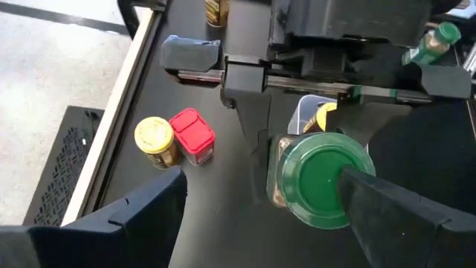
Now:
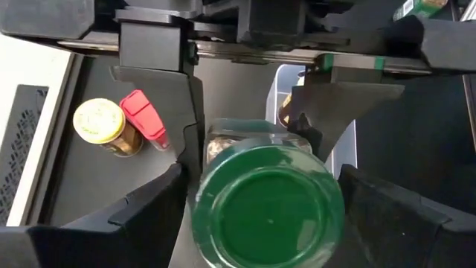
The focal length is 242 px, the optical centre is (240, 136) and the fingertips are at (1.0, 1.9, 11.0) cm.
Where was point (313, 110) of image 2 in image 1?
[345, 124]
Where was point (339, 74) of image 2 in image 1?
[365, 99]
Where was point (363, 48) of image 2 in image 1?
[381, 83]
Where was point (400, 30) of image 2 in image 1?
[406, 71]
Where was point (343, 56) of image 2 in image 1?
[367, 87]
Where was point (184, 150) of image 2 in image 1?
[257, 147]
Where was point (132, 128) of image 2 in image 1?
[174, 144]
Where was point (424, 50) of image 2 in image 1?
[423, 84]
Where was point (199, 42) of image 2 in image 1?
[270, 77]
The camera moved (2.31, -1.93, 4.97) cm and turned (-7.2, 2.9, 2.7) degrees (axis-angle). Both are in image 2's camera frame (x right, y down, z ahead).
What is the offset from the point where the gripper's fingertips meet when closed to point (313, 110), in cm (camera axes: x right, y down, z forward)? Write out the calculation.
Same point in image 1: (345, 124)
Lens distortion: small
Corrected for the turn = (345, 124) rotated by (7.2, -2.9, -2.7) degrees = (331, 89)
Parallax in y = 89 - 110 = -21 px
Pixels from centre = 89 - 136 = -47 px
Depth = (focal length × move down - pixels from centre × move ahead) / parallax = (242 × (-1.93) - (-47) × 4.97) / (-21) = (-467.06 - (-233.59)) / (-21) = -233.47 / (-21) = 11.1 cm
Right of the camera = (x - centre x) × depth / focal length = (313 - 240) × 11.1 / 242 = 3.3 cm
Down from the camera = (y - centre y) × depth / focal length = (110 - 136) × 11.1 / 242 = -1.2 cm
From the fingertips = (right, down, depth) - fingertips = (3.3, -1.2, 11.1) - (1.0, 1.9, 11.0) = (2.3, -3.1, 0.1) cm
Is that point where the fingertips would close? no
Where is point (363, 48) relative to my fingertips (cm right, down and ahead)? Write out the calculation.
Same point in image 1: (381, 83)
Lens distortion: small
Corrected for the turn = (381, 83) rotated by (7.2, -2.9, -2.7) degrees = (367, 46)
Parallax in x = 367 - 363 = 4 px, too small to triangulate
Depth ≈ 10.4 cm
Right of the camera = (x - centre x) × depth / focal length = (363 - 240) × 10.4 / 242 = 5.3 cm
Down from the camera = (y - centre y) × depth / focal length = (48 - 136) × 10.4 / 242 = -3.8 cm
From the fingertips = (right, down, depth) - fingertips = (5.3, -3.8, 10.4) - (1.0, 1.9, 11.0) = (4.3, -5.7, -0.6) cm
Is that point where the fingertips would close? no
